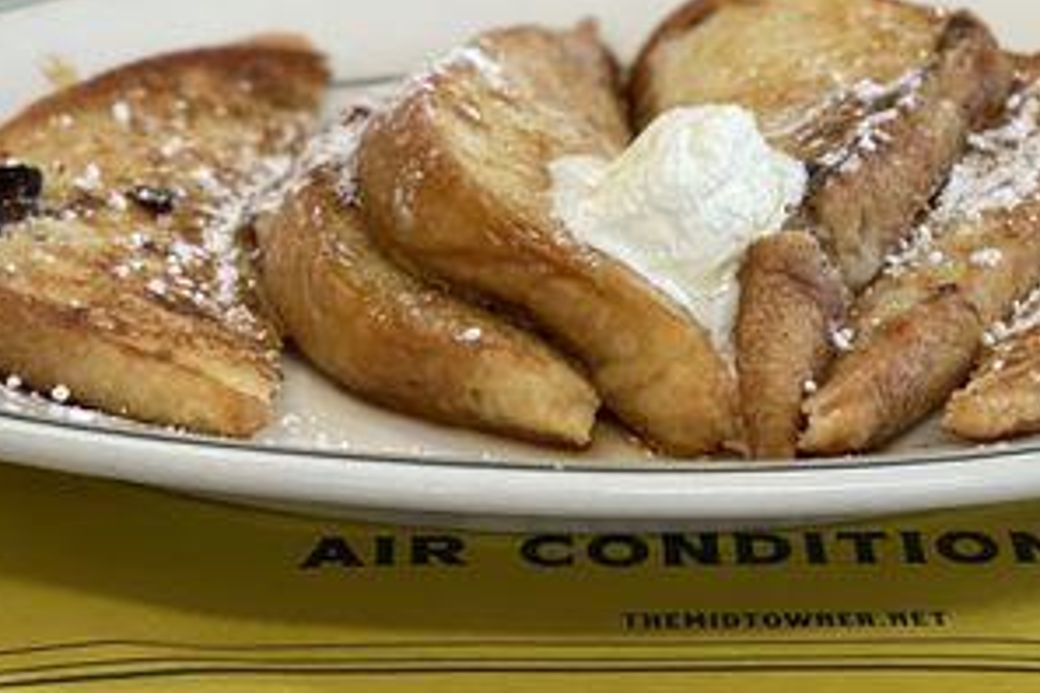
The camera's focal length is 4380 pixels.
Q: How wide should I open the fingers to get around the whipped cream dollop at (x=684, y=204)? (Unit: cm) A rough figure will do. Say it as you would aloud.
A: five centimetres
